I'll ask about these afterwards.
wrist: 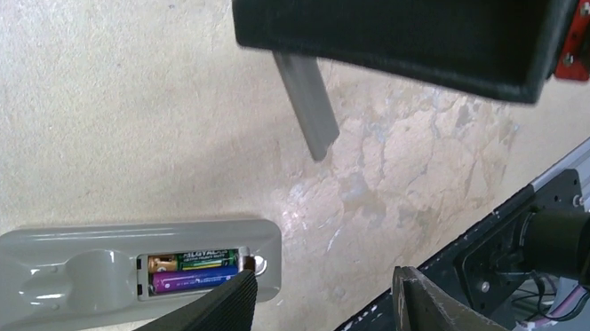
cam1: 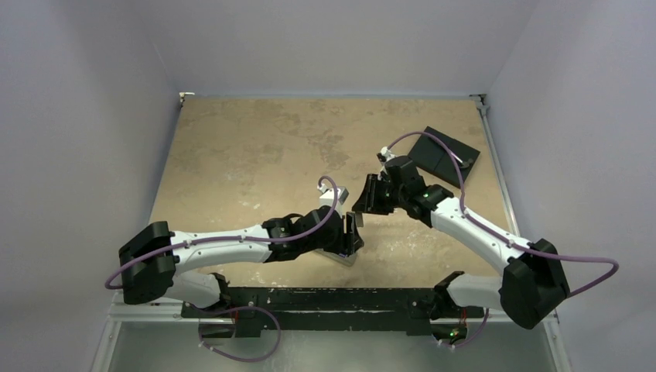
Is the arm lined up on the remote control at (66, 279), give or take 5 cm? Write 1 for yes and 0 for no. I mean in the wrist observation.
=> 0
